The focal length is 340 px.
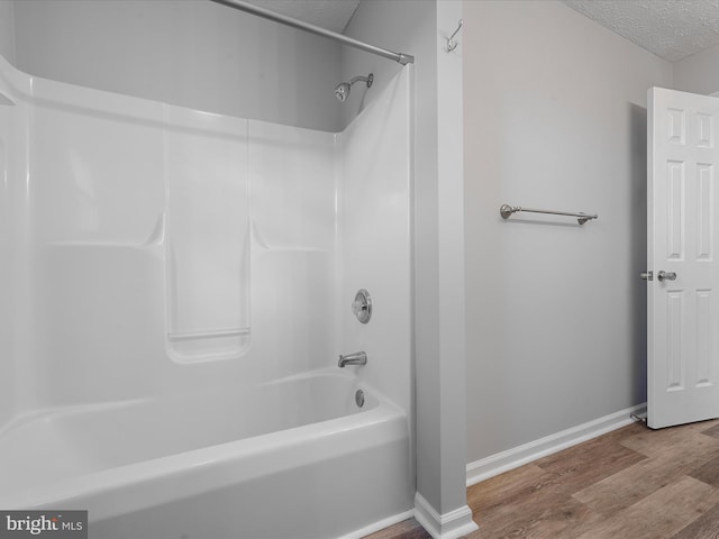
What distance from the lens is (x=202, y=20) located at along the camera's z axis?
5.83ft

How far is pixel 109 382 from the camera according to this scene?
156 cm

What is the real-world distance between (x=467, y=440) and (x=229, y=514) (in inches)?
41.7

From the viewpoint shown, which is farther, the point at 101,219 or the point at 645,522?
the point at 101,219

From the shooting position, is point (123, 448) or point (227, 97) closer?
point (123, 448)

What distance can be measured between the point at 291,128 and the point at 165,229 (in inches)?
35.1

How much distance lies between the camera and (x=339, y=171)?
2.08 m

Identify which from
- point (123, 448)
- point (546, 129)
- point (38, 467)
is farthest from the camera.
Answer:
point (546, 129)

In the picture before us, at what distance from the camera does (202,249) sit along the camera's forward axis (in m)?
1.76

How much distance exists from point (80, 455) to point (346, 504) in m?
1.14

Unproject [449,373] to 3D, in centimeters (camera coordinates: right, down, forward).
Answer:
(34, 39, 129)

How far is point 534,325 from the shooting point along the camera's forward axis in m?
1.77

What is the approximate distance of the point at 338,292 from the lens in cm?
209

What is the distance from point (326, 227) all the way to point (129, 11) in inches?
55.5

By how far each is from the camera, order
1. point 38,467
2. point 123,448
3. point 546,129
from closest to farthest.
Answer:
1. point 38,467
2. point 123,448
3. point 546,129

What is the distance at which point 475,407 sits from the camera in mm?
1607

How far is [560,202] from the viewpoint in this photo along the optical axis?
6.13 ft

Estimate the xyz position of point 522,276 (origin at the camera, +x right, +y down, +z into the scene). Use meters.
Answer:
(0.84, 0.04, 1.74)

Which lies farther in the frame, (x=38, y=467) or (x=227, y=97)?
(x=227, y=97)

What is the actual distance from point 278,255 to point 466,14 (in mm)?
1512

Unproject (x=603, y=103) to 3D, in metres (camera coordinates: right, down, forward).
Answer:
(1.47, -1.00, 2.04)

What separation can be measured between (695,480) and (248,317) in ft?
7.46

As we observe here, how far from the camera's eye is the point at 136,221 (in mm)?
1625
